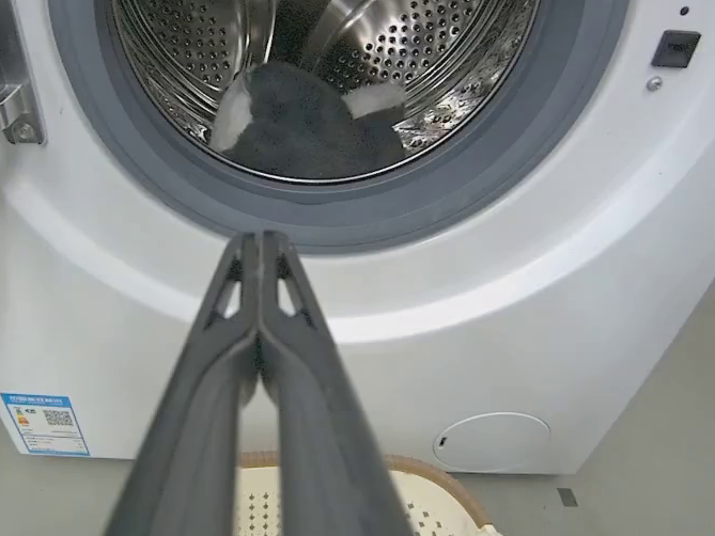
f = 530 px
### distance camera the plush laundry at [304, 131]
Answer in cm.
Roughly 47.4 centimeters

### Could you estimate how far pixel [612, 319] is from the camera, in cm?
Roughly 45.4 centimeters

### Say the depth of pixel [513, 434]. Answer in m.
Roughly 0.556 meters

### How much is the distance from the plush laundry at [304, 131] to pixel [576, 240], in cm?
Roughly 24.1 centimeters

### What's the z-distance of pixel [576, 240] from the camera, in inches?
Roughly 16.2 inches

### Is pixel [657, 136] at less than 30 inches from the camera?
Yes

